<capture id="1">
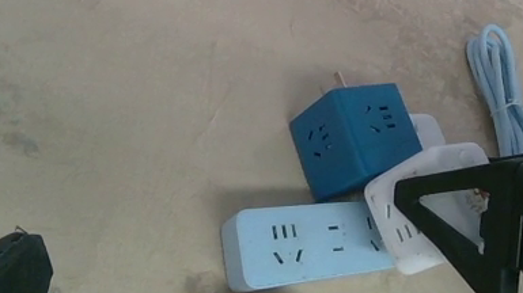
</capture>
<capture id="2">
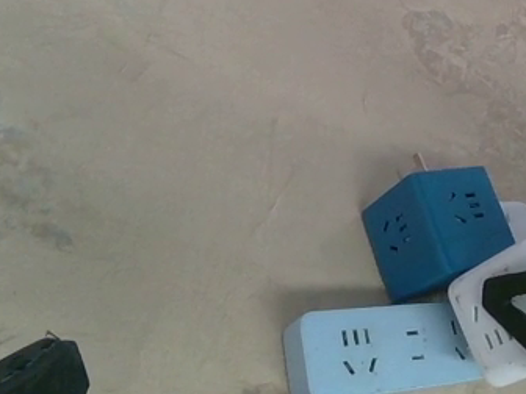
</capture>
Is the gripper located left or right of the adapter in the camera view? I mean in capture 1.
left
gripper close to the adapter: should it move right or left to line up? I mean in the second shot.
right
